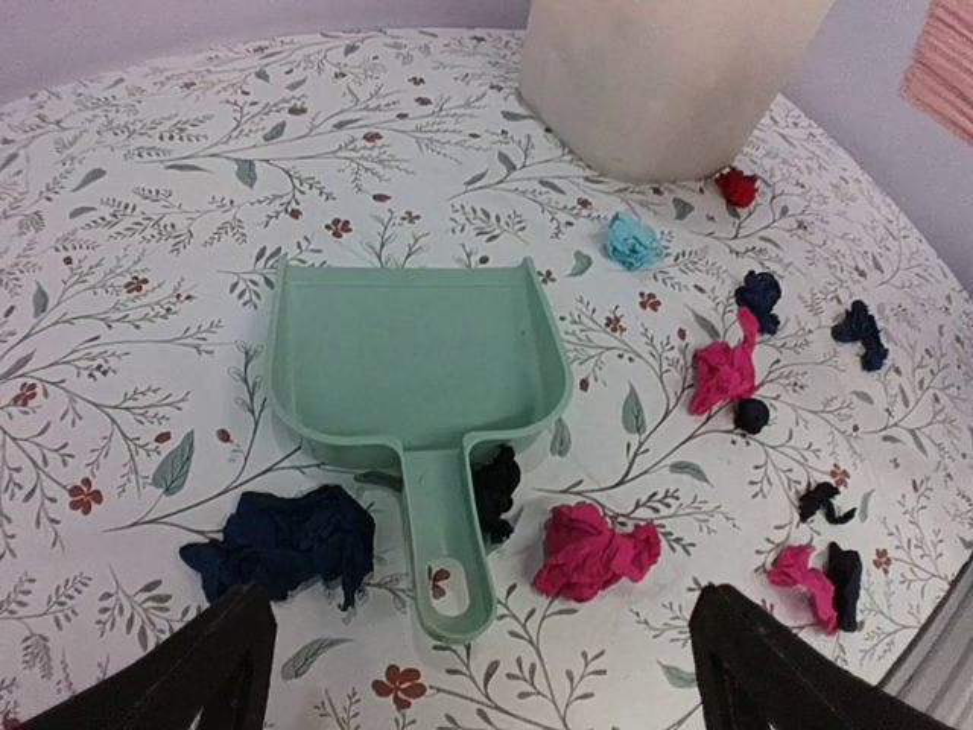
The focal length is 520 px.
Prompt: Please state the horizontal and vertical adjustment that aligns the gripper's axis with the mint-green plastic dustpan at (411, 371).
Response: left by 1.4 inches and down by 1.1 inches

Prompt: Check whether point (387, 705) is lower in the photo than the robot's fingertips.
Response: yes

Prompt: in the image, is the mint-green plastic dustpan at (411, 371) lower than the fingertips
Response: no

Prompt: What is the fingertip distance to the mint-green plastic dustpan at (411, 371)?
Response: about 6.7 inches

